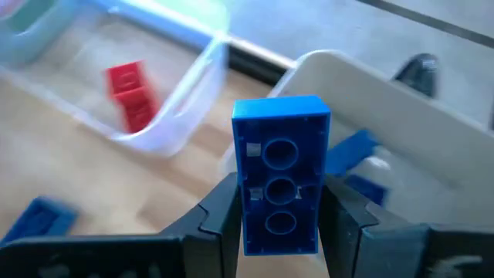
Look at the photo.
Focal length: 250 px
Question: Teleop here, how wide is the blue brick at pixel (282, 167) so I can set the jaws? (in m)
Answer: 0.028 metres

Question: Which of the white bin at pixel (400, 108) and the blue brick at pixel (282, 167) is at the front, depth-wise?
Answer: the blue brick

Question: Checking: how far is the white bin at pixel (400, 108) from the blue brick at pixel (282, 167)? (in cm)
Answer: 16.7 centimetres

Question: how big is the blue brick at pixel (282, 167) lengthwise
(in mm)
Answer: 58 millimetres

